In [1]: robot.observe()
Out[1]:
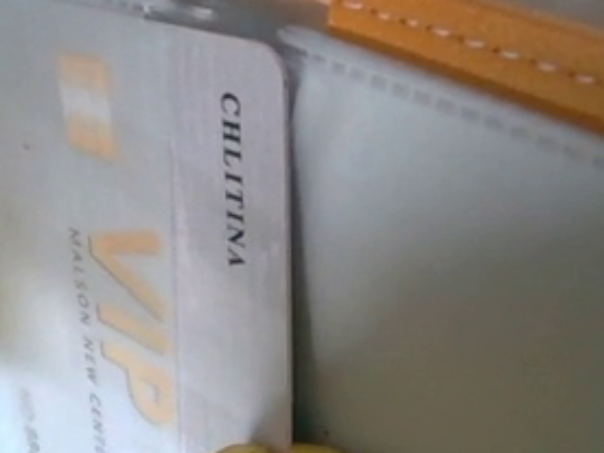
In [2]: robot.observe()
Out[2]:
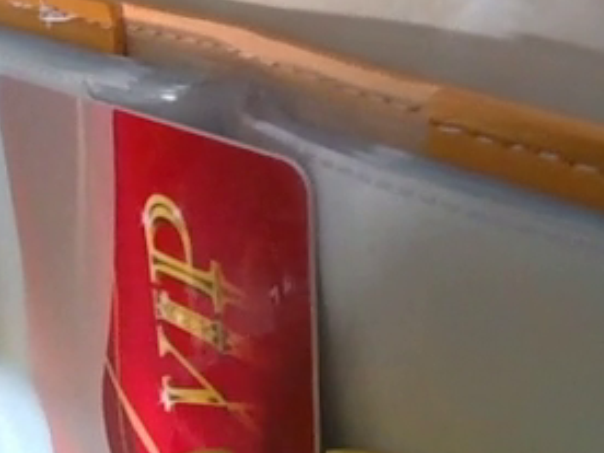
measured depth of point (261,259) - 3.5 inches.
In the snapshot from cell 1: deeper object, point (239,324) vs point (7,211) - Point (7,211).
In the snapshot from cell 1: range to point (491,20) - 2.6 inches.
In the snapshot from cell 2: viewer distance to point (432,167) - 3.0 inches.
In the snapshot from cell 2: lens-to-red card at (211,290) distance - 3.7 inches.
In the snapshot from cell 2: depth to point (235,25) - 3.6 inches.
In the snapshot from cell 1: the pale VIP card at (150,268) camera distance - 3.7 inches.
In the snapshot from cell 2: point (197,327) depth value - 3.8 inches.
